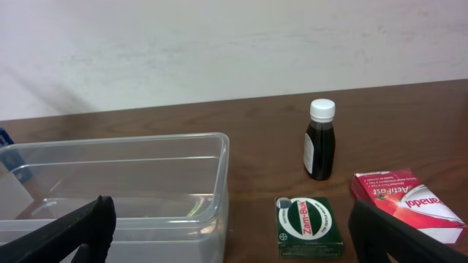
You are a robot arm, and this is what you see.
| L/R offset from the fingertips to the red box near (405,204) | 0.183 meters to the right |
| approach-axis distance from the gripper tips to the red box near (405,204) | 0.123 meters |
| tool tip to the green Zam-Buk box near (307,226) along axis | 0.113 meters |
| the dark bottle near (319,140) depth from viewpoint | 0.307 meters |
| wrist-cam fingertip alignment to the green Zam-Buk box near (307,226) | 0.079 meters to the right and 0.124 meters down |
